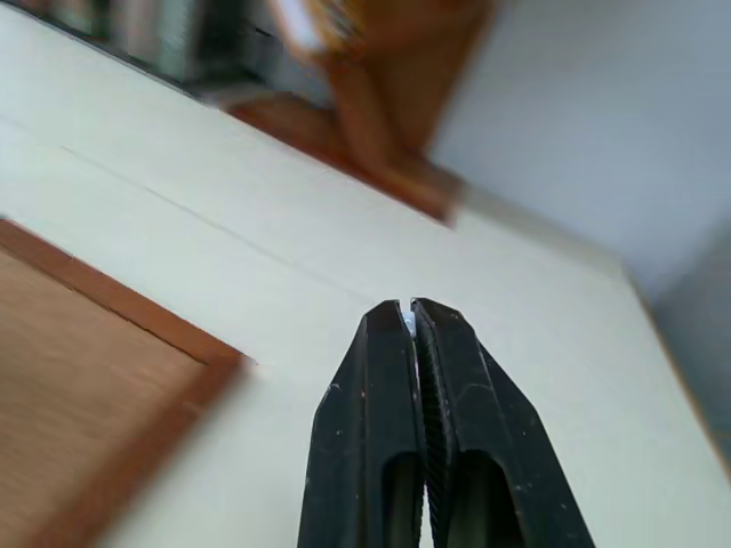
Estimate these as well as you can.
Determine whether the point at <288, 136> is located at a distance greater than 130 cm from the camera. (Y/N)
N.
